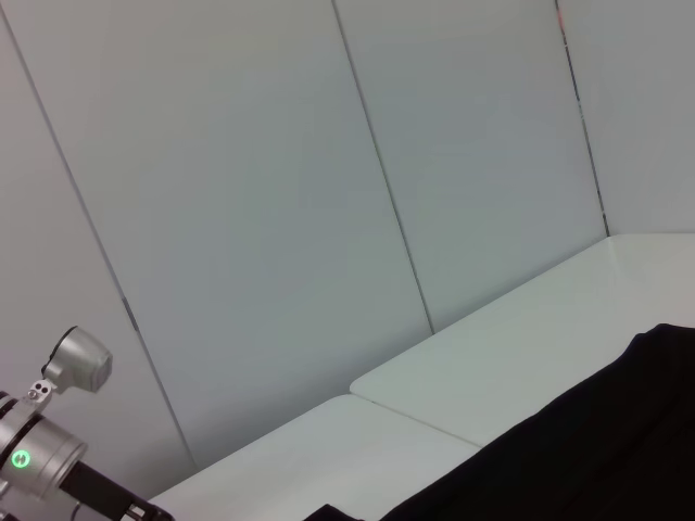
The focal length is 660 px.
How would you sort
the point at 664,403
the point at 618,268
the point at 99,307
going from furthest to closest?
the point at 618,268, the point at 99,307, the point at 664,403

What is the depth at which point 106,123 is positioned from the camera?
2.517 ft

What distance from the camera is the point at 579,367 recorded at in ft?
2.429

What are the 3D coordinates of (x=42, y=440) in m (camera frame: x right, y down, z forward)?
(-0.239, 0.136, 0.510)

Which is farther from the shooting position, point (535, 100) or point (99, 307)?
point (535, 100)

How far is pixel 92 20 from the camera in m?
0.747

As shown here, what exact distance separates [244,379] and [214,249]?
0.592 feet

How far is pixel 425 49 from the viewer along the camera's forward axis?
0.931 metres

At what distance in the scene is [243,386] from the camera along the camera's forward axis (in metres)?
0.879

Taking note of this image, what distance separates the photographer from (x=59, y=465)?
1.661 feet

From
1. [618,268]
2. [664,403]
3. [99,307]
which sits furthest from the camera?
[618,268]

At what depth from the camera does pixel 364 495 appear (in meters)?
0.639

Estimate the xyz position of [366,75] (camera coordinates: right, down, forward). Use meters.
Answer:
(0.017, -0.256, 0.898)

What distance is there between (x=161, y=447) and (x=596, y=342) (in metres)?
0.553

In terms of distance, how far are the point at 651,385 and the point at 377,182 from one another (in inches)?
17.52

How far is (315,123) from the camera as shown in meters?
0.876

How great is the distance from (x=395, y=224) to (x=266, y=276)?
0.205 meters

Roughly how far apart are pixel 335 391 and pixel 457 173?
368mm

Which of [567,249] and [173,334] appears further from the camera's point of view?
[567,249]

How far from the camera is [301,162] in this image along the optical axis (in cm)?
87.3

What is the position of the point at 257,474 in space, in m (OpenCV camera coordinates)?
(-0.109, 0.240, 0.747)

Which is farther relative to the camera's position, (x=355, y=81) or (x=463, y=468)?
(x=355, y=81)

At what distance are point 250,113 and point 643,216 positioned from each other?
2.111 ft
